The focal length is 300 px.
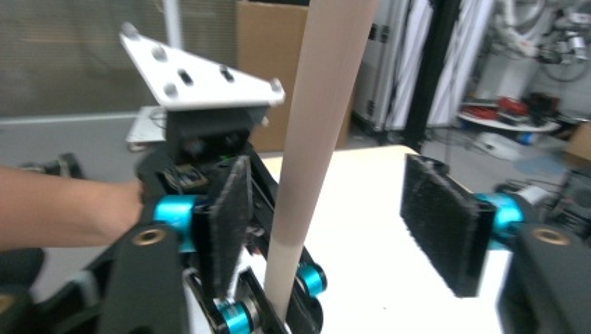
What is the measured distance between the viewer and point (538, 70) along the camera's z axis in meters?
2.560

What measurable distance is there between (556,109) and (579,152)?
68.1 centimetres

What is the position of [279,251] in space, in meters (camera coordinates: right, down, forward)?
(-0.005, 0.029, 0.107)

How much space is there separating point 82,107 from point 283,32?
61.73 inches

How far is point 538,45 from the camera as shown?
2274 millimetres

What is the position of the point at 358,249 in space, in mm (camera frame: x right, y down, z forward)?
(87, 111, 410)

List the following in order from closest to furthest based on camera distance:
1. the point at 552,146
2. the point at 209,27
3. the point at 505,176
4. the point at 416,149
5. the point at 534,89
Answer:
the point at 416,149, the point at 505,176, the point at 209,27, the point at 552,146, the point at 534,89

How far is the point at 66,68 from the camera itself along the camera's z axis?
2.006 m

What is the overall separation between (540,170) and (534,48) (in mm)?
965

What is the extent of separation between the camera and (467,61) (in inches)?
83.04

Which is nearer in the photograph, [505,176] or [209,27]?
[505,176]

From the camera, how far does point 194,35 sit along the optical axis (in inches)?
83.19

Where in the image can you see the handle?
(317, 131)

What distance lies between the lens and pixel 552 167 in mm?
2053

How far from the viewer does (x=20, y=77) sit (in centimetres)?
193.5

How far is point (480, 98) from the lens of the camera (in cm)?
264.5

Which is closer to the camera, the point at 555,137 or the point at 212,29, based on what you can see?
the point at 212,29

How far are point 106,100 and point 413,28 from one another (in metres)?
2.099
